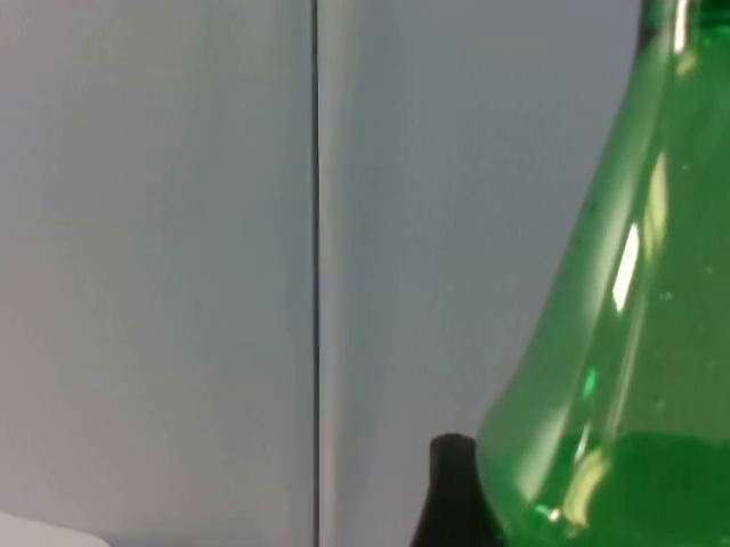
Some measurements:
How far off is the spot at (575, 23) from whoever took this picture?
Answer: Depth: 26.5 cm.
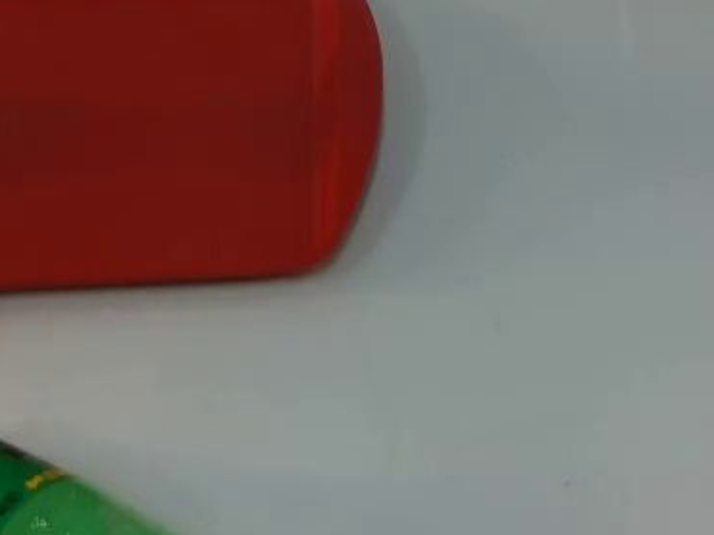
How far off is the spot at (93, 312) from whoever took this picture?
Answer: Depth: 53.5 cm.
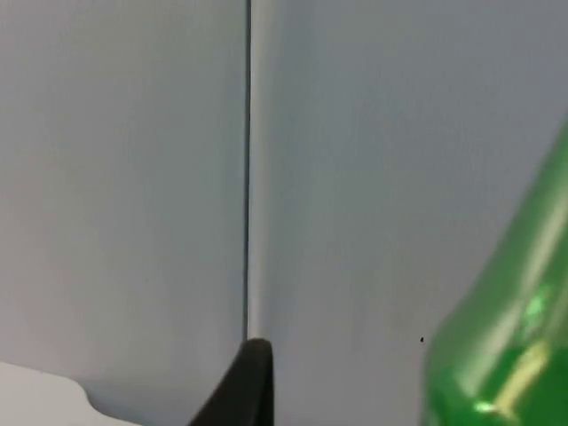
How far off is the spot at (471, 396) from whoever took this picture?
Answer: Depth: 30.3 cm.
